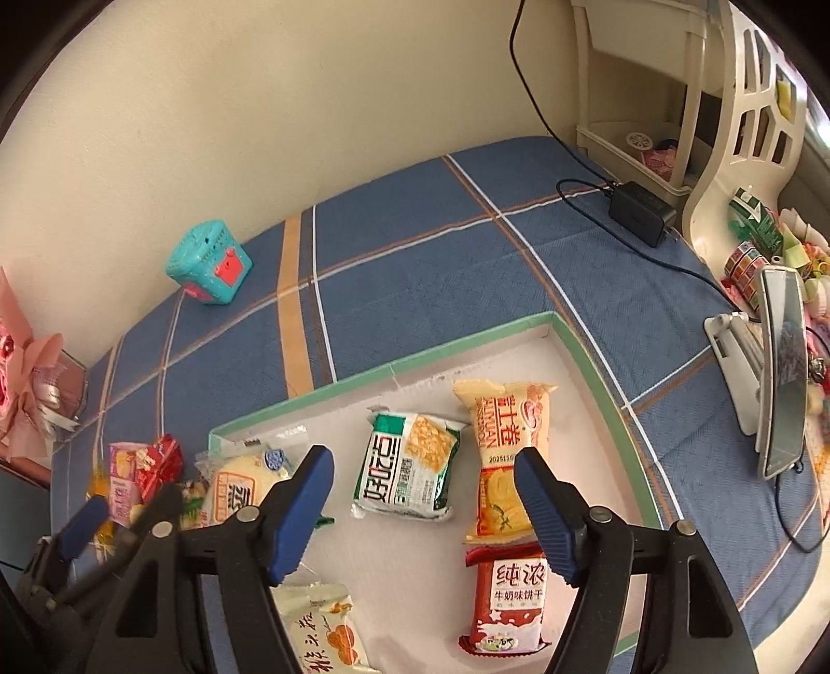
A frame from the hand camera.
**Question:** Suppose a camera move to centre the charger seen at (641, 213) is too large. Which side of centre will the charger seen at (641, 213) end up on, left or right?
**Answer:** left

**Question:** If someone pokes the right side of the yellow roll packet seen at (506, 446) from the camera's perspective, does it slide farther or closer with respect to the charger seen at (641, 213)?
**Answer:** farther

